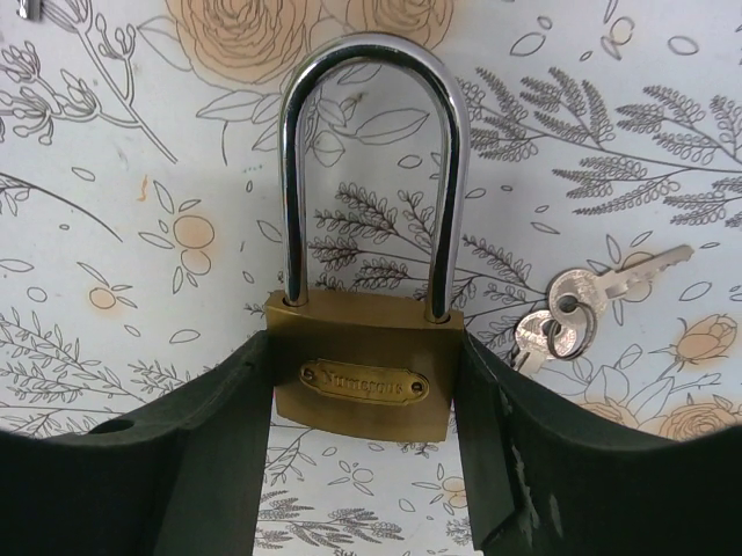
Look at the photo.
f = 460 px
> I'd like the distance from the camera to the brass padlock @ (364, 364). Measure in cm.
13.2 cm.
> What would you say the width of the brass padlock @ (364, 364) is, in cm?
4.6 cm.
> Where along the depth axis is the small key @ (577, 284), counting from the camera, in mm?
143 mm.
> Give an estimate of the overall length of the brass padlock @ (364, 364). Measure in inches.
4.4 in.
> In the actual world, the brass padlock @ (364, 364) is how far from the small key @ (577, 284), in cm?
7.2 cm.
